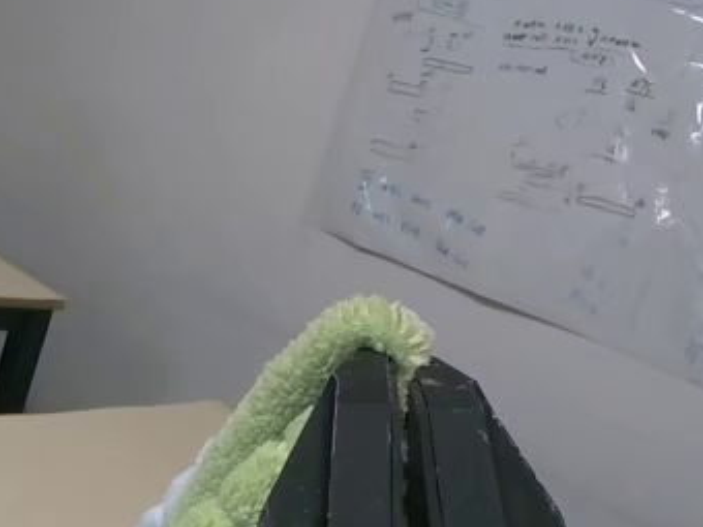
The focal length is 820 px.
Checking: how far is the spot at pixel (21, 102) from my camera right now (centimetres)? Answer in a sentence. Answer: In this image, the depth of the spot at pixel (21, 102) is roughly 184.2 centimetres.
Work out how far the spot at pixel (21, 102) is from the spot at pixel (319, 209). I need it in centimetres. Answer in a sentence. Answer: The distance of the spot at pixel (21, 102) from the spot at pixel (319, 209) is about 85.4 centimetres.
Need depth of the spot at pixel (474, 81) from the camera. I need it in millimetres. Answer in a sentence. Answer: From the viewpoint of this photo, the spot at pixel (474, 81) is 1299 millimetres away.
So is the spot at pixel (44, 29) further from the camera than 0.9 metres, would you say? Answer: Yep.
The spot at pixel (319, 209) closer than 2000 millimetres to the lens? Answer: Yep.
